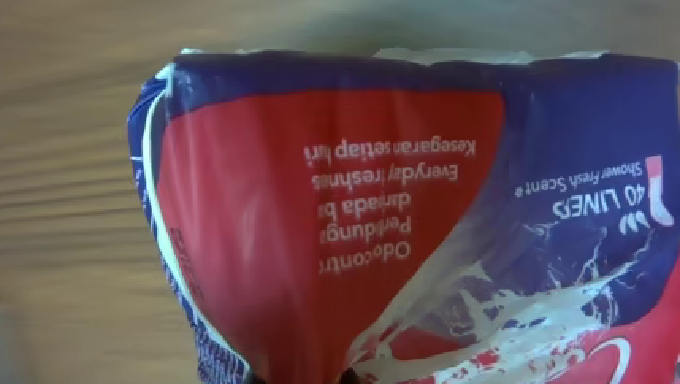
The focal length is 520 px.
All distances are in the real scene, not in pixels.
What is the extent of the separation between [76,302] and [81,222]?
0.129 ft

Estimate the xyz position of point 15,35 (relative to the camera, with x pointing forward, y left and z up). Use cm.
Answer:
(19.8, 13.1, 6.3)

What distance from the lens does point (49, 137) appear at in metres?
0.207

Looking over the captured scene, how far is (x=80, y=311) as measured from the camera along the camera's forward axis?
22.7 centimetres

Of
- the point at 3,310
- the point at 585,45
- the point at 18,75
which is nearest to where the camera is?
the point at 585,45

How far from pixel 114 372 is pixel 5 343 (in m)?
0.058

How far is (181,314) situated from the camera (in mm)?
220

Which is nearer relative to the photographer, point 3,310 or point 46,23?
point 46,23

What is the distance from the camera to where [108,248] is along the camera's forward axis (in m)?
0.217

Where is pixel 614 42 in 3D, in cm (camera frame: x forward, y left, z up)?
(17.7, -9.0, 4.9)

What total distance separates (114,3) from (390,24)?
104 millimetres

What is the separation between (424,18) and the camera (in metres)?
0.181

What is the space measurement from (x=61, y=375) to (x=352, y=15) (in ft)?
0.698

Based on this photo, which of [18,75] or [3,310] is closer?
[18,75]

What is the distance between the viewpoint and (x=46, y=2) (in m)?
0.193

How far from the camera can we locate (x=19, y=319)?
23.2 cm

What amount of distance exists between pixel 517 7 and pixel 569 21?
0.018m

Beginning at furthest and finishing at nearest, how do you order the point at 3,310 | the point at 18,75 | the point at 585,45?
the point at 3,310, the point at 18,75, the point at 585,45

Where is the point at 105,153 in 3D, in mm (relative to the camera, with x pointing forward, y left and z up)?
(206, 97, 16)

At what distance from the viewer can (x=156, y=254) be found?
0.704ft

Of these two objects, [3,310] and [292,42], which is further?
[3,310]

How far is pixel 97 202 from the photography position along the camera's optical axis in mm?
212

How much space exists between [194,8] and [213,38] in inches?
0.50
